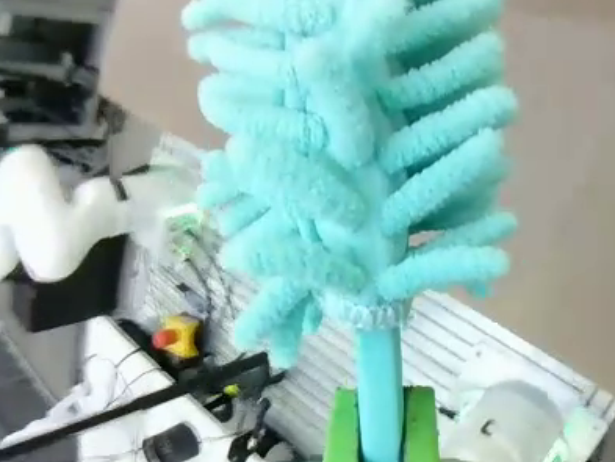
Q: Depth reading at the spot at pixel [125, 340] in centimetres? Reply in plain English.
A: About 123.1 cm.
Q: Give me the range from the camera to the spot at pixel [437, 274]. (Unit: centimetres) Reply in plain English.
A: Approximately 10.3 cm.
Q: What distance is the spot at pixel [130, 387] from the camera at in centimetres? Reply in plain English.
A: Maybe 121.4 cm.
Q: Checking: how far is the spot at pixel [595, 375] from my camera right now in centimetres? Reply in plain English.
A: Roughly 59.5 cm from the viewpoint.
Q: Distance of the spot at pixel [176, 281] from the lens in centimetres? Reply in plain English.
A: About 123.0 cm.
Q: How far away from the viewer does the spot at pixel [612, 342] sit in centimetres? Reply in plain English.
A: 58.1 cm or so.
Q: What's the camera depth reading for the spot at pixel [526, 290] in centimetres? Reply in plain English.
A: 64.4 cm.
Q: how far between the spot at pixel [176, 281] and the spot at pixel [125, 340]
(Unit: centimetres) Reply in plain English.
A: ~18.3 cm
